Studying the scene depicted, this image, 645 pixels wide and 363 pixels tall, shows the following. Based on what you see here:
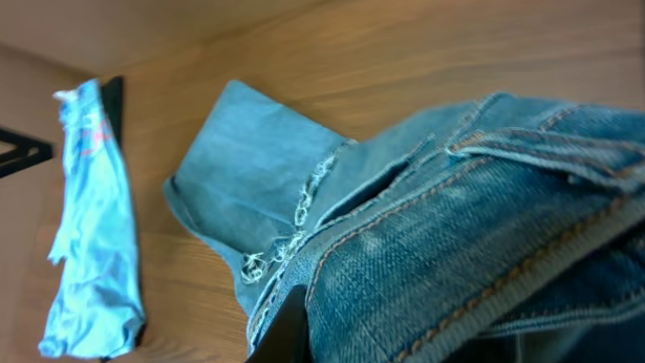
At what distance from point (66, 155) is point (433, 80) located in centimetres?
80.7

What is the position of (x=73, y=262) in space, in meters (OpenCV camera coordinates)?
(-0.483, 0.158, 0.651)

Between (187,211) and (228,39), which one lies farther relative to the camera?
(228,39)

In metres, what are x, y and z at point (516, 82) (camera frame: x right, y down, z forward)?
(0.210, -0.107, 0.367)

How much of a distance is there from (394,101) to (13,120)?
893 millimetres

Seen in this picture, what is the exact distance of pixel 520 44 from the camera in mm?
373

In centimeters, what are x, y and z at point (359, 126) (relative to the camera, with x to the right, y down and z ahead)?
(4.8, -7.2, 44.9)

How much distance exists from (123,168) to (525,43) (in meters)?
0.715

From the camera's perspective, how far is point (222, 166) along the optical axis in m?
0.518

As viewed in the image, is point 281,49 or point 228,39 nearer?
point 281,49

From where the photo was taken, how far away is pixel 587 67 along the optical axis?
338 millimetres

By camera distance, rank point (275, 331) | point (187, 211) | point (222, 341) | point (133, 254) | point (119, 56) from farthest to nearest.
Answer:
point (119, 56), point (133, 254), point (187, 211), point (222, 341), point (275, 331)

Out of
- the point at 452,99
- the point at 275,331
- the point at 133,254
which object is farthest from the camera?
the point at 133,254

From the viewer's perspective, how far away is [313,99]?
1.626 ft

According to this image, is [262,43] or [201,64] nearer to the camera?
[262,43]

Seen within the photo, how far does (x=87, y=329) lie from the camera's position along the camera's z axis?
1.916 feet

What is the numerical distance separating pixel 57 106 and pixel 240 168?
69.9 centimetres

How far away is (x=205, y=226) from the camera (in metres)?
0.512

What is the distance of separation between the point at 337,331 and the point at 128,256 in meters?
0.662

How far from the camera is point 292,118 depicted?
1.592ft

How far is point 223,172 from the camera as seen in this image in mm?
513

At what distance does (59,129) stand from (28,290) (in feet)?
1.299

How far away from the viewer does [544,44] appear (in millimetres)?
361
